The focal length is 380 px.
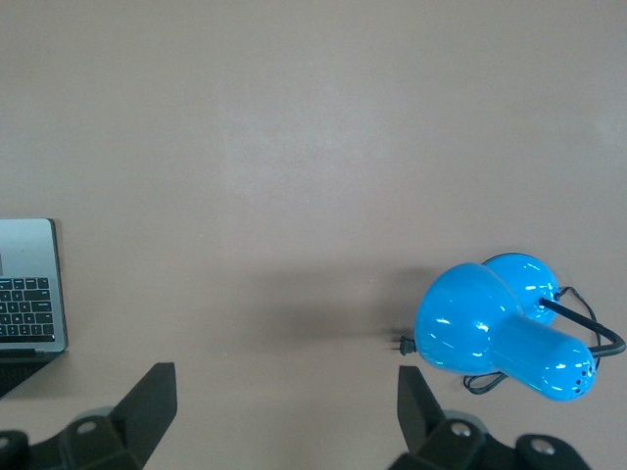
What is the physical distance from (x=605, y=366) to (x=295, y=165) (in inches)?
22.42

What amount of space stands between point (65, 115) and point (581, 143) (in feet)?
2.491

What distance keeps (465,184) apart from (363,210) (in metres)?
0.154

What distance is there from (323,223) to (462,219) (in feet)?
0.677

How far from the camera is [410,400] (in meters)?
0.129

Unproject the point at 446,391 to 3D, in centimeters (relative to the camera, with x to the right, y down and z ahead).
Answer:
(20.5, 24.4, 59.3)

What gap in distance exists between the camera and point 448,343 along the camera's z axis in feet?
1.140

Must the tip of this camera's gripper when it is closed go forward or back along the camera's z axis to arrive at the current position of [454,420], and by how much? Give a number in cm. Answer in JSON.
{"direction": "back", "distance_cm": 5.4}

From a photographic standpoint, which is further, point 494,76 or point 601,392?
point 601,392

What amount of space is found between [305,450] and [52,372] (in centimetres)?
42.8

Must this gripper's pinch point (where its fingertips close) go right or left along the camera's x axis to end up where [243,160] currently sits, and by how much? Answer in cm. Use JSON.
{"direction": "left", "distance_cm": 9.6}

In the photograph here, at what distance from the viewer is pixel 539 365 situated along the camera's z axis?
28.8cm

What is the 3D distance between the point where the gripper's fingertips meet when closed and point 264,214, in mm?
419

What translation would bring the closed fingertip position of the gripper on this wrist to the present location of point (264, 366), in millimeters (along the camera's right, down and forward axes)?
(-71, 145, 431)

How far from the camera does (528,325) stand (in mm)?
314

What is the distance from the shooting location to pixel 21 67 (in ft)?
1.808

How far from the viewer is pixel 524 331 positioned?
309mm

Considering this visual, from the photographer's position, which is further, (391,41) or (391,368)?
(391,368)

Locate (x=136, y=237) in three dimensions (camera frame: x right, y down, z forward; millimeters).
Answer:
(-274, 1, 576)

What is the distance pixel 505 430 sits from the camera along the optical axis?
0.599 metres

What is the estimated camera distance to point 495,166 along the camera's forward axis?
0.551m

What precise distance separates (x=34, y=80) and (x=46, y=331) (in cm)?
38.1

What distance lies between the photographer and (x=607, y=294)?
0.569 metres

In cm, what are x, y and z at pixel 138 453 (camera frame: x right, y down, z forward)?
(-5.6, 6.9, 11.9)
